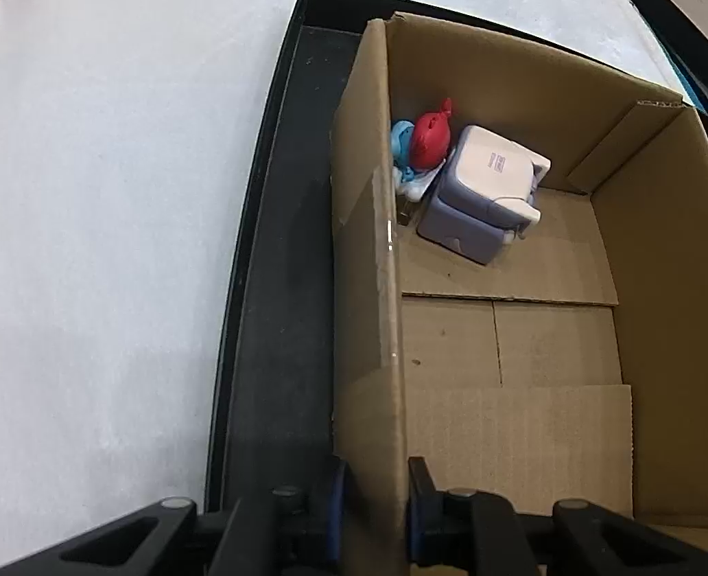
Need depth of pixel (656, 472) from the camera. I'd say 0.198m.
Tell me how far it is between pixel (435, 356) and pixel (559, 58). Somewhere around 0.142m.
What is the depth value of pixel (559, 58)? That's 0.184m.
